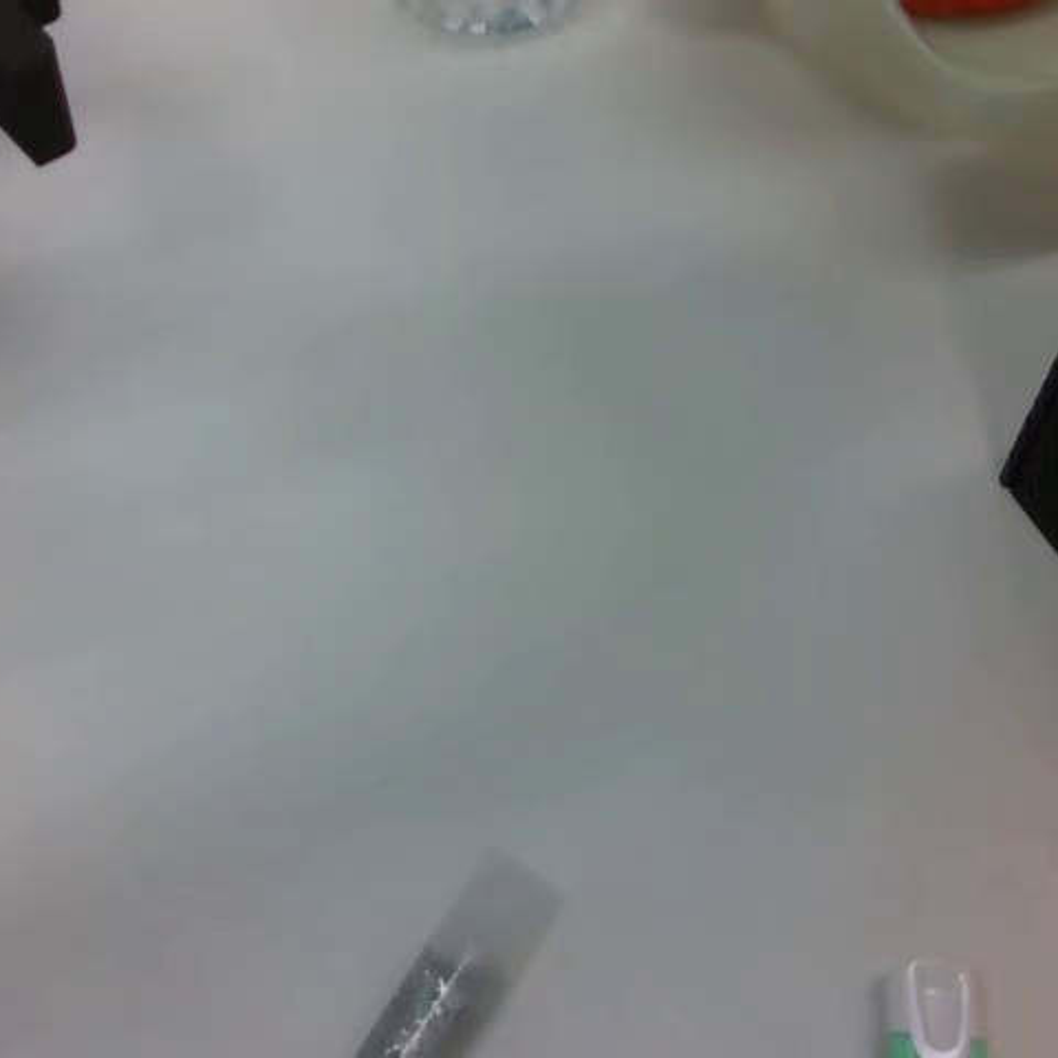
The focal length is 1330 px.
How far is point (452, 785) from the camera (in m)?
0.25
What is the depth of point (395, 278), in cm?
31.0
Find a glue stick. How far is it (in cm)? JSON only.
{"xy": [459, 970], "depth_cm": 22.8}
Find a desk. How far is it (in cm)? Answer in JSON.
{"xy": [424, 483], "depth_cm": 28.1}
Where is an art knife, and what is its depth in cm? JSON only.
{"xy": [937, 1012], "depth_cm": 22.0}
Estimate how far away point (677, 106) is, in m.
0.33
